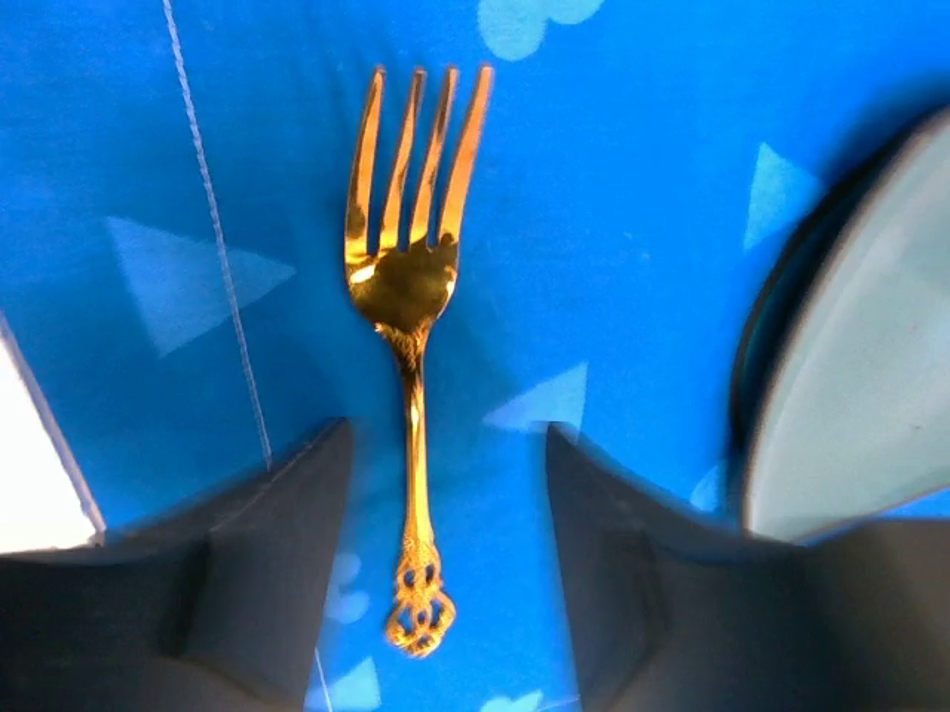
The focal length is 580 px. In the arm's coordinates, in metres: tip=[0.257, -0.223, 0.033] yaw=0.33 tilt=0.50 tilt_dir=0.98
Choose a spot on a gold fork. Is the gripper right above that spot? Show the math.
Gold fork: pixel (401, 285)
Going straight down, the gripper lands at: (432, 407)
Offset right in the image ≈ -0.007 m
Offset up in the image ≈ 0.038 m
Image right, in the arm's axes = (cos(yaw), sin(yaw)) = (cos(0.33), sin(0.33)) = (0.946, 0.324)
Image up, in the arm's axes = (-sin(yaw), cos(yaw)) = (-0.324, 0.946)
Move = offset right × image right + offset up × image up = -0.007 × (0.946, 0.324) + 0.038 × (-0.324, 0.946) = (-0.019, 0.034) m
New position = tip + move = (0.257, -0.223) + (-0.019, 0.034) = (0.238, -0.189) m
Distance to move = √((-0.019)² + 0.034²) = 0.039 m
Lined up (within 0.02 m)? 0.039 ≥ 0.02, so no
